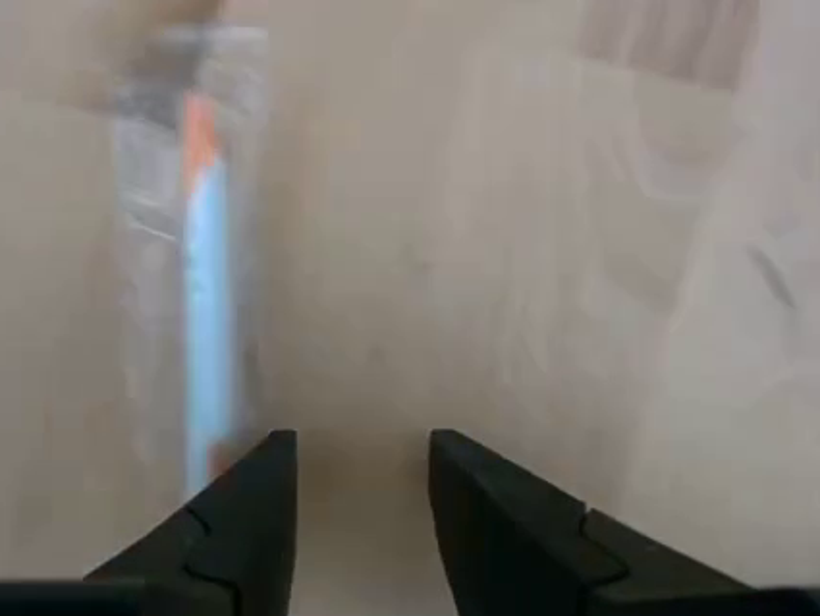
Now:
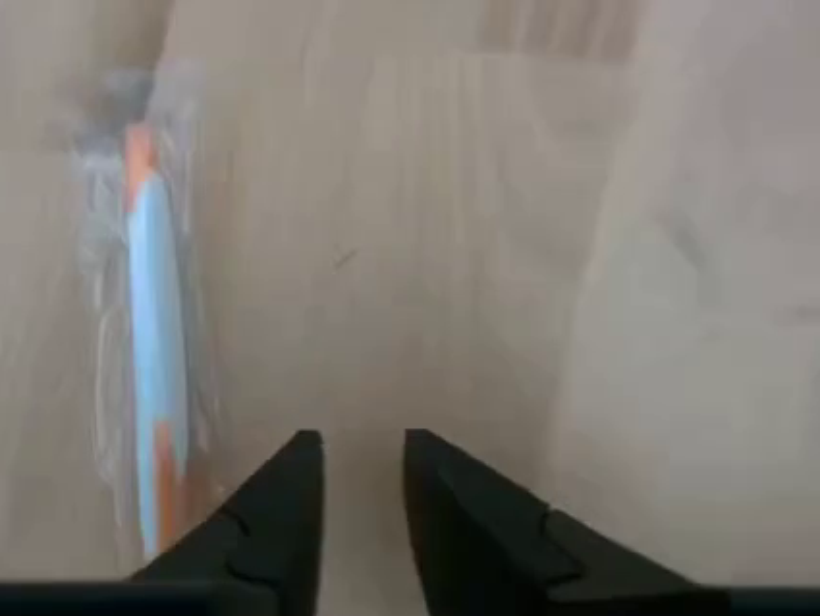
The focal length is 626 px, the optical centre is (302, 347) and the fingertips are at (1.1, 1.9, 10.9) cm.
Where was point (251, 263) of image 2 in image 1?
[310, 258]
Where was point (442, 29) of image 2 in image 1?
[541, 29]
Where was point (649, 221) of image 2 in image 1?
[743, 259]
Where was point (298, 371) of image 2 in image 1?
[354, 376]
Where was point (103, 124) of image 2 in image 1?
[149, 85]
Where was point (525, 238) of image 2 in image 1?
[612, 263]
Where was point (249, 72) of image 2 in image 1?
[319, 48]
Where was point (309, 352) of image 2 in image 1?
[368, 357]
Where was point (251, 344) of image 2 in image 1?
[304, 344]
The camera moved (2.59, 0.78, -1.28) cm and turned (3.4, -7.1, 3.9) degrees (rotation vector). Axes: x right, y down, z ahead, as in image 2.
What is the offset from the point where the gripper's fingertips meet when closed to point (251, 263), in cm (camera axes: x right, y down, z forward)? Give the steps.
Match in image 1: (310, 258)
Lens distortion: small
With the camera's turn undone = (310, 258) rotated by (-3.4, 7.1, -3.9) degrees = (383, 292)
Disparity in x = 383 - 251 = 132 px
Pixels from centre = 383 - 302 = 81 px
Depth = (focal length * move right - pixels from centre * move ahead) / disparity = (626 * 2.59 - 81 * (-1.28)) / 132 = (1621.34 - (-103.68)) / 132 = 1725.02 / 132 = 13.1 cm
Right of the camera = (x - centre x) * depth / focal length = (251 - 302) * 13.1 / 626 = -1.1 cm
Down from the camera = (y - centre y) * depth / focal length = (263 - 347) * 13.1 / 626 = -1.8 cm
Offset = (right, down, depth) - fingertips = (-1.1, -1.8, 13.1) - (1.1, 1.9, 10.9) = (-2.2, -3.7, 2.2) cm
If I closed now, would that point be between the fingertips? no
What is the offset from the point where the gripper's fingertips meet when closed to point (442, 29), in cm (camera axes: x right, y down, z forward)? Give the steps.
Match in image 1: (541, 29)
Lens distortion: small
With the camera's turn undone = (541, 29) rotated by (-3.4, 7.1, -3.9) degrees = (604, 40)
Disparity in x = 604 - 442 = 162 px
Pixels from centre = 604 - 302 = 302 px
Depth = (focal length * move right - pixels from centre * move ahead) / disparity = (626 * 2.59 - 302 * (-1.28)) / 162 = (1621.34 - (-386.56)) / 162 = 2007.9 / 162 = 12.4 cm
Right of the camera = (x - centre x) * depth / focal length = (442 - 302) * 12.4 / 626 = 2.8 cm
Down from the camera = (y - centre y) * depth / focal length = (29 - 347) * 12.4 / 626 = -6.3 cm
Offset = (right, down, depth) - fingertips = (2.8, -6.3, 12.4) - (1.1, 1.9, 10.9) = (1.7, -8.2, 1.5) cm
If I closed now, would that point be between the fingertips? no
